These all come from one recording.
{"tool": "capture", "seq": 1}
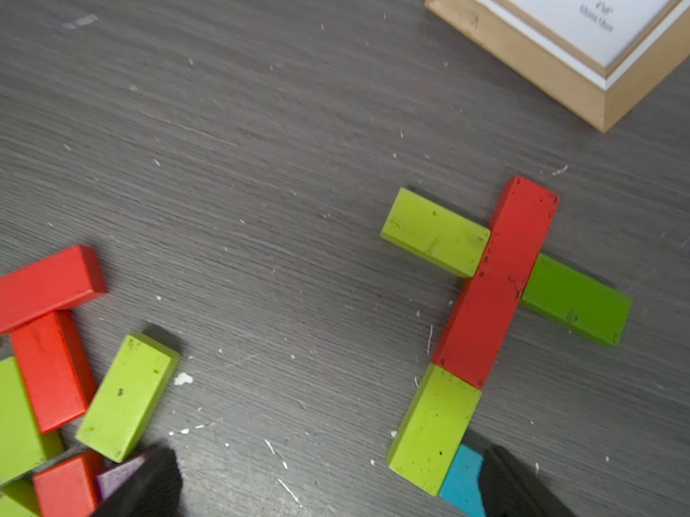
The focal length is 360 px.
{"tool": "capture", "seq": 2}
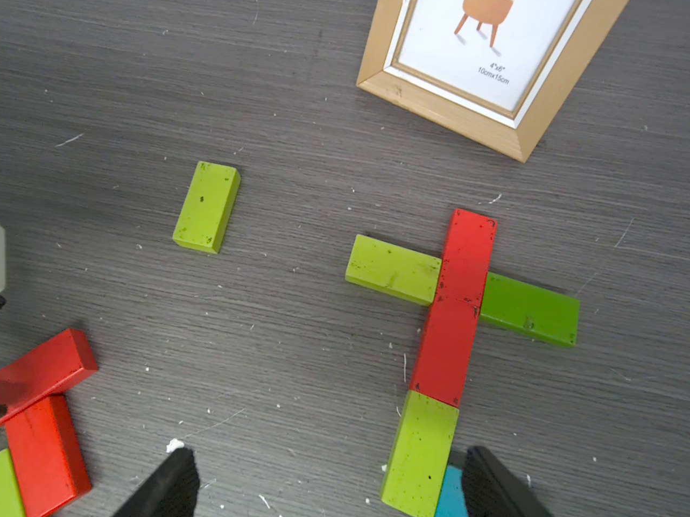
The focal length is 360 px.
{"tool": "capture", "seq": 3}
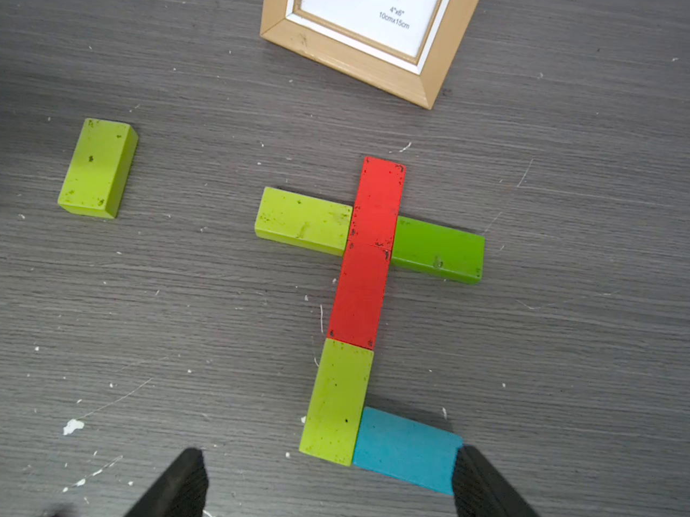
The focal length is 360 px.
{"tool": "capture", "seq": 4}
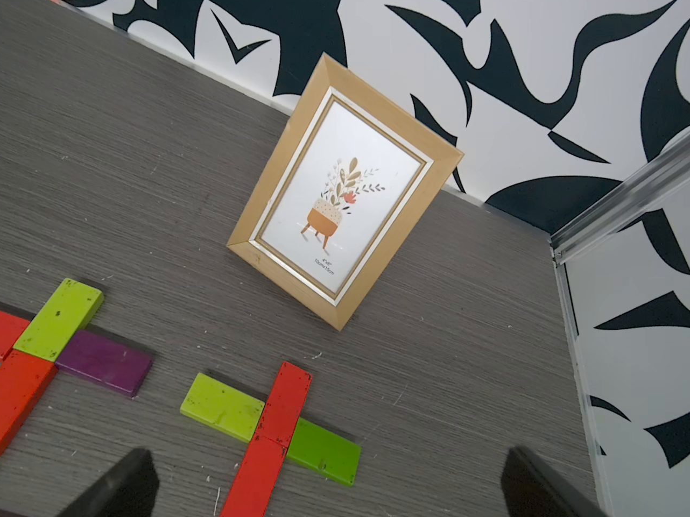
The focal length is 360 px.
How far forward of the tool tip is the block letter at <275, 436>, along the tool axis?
0.135 metres
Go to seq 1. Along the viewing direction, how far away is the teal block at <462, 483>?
0.200 metres
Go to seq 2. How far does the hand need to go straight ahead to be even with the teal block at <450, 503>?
0.059 metres
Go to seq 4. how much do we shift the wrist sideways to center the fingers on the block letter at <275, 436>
0.050 metres to the left
